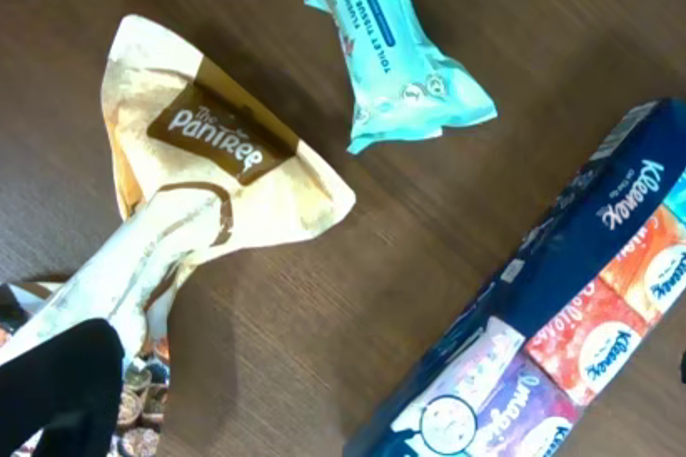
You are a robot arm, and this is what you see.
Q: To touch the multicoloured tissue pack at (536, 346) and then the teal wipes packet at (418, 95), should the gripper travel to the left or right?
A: left
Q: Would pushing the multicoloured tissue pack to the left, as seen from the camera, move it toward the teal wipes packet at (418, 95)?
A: yes
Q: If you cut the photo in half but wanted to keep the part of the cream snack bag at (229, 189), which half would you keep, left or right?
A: left
